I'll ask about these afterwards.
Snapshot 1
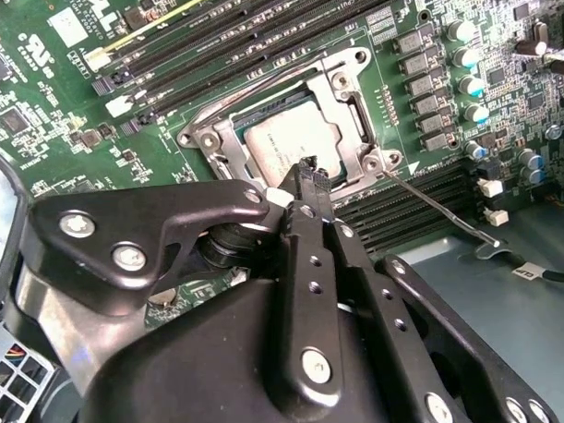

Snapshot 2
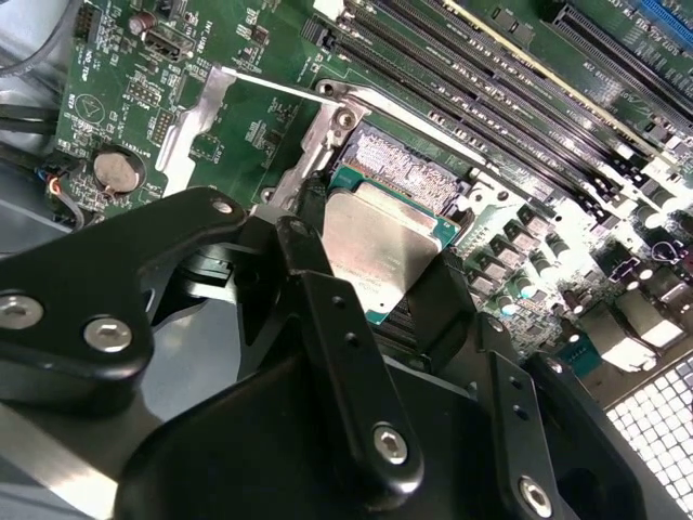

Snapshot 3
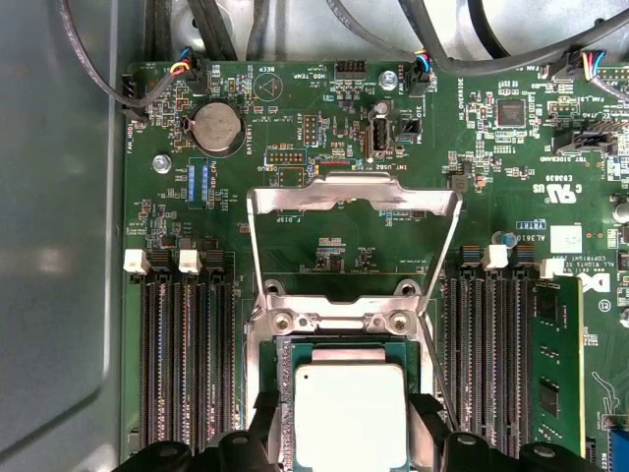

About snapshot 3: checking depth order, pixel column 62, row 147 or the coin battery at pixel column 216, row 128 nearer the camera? Pixel column 62, row 147.
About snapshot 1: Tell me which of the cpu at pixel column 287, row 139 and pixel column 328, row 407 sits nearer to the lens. Pixel column 328, row 407.
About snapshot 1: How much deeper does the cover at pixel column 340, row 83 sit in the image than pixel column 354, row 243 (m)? Around 0.048 m.
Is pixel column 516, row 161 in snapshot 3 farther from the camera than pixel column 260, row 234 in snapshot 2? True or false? True.
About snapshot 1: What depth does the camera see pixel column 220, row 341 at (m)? Around 0.070 m.
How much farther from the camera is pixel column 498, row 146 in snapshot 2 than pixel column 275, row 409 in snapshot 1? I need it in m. 0.121 m.
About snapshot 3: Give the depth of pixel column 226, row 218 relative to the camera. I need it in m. Around 0.161 m.
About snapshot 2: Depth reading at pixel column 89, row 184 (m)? Around 0.203 m.
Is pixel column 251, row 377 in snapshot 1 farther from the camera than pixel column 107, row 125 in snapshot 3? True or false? False.
